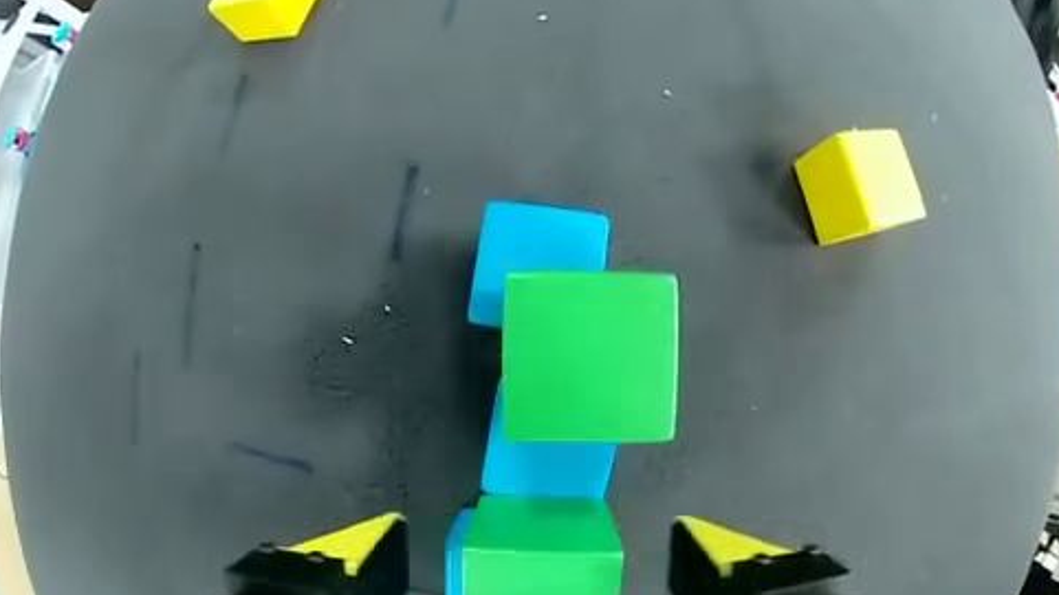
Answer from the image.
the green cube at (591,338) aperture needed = 0.029 meters
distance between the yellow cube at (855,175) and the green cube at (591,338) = 0.100 meters
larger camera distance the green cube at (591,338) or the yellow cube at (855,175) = the yellow cube
